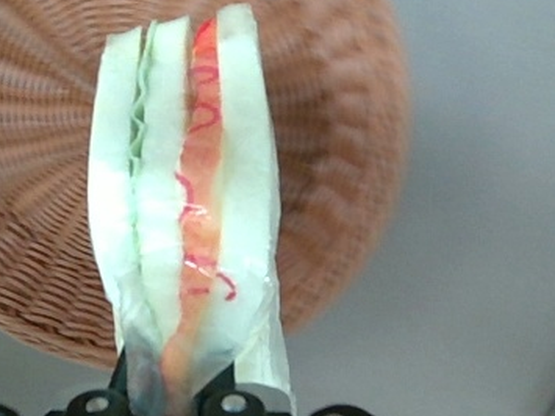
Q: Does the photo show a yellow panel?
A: No.
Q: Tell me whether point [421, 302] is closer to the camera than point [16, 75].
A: No.
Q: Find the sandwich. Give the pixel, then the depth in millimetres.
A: [185, 193], 144 mm
